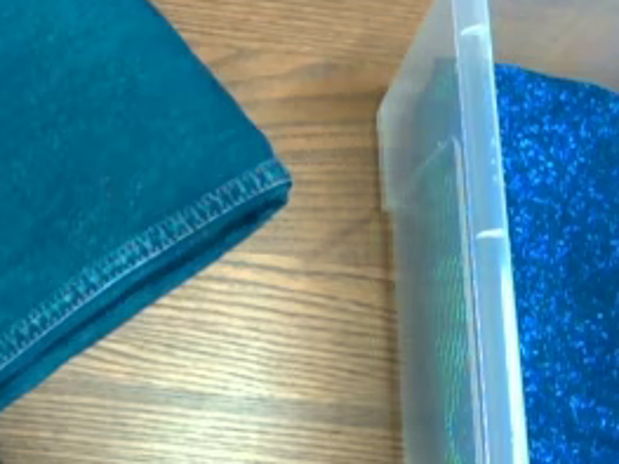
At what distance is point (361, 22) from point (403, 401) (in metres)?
0.217

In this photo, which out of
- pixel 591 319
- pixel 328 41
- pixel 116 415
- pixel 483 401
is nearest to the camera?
pixel 483 401

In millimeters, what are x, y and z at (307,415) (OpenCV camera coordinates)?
(-2, 90, 375)

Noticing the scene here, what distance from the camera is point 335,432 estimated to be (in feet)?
1.235

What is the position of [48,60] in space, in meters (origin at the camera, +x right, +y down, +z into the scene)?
(-0.119, -0.079, 0.339)

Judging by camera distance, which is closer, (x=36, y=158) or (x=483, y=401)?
(x=483, y=401)

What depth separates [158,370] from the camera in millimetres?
362

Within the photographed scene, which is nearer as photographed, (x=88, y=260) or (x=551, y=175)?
(x=88, y=260)

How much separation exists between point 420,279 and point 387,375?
2.12 inches

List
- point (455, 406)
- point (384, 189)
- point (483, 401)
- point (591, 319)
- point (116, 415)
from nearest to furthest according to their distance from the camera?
point (483, 401) < point (455, 406) < point (116, 415) < point (591, 319) < point (384, 189)

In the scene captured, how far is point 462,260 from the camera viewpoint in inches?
11.36

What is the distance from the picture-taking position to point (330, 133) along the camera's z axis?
1.423 ft

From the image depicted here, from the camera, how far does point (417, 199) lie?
38.4 centimetres

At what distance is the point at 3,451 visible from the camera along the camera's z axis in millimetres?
329

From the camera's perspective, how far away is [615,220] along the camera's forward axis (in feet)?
1.309

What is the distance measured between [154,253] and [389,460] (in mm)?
156

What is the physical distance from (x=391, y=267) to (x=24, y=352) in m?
0.196

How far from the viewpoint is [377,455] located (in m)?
0.378

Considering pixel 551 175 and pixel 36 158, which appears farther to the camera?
pixel 551 175

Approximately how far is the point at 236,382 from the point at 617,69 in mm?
247

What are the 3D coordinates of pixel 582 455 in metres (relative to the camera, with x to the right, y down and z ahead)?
(0.116, 0.098, 0.357)

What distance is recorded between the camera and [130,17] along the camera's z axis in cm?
36.1

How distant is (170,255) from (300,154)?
121 mm
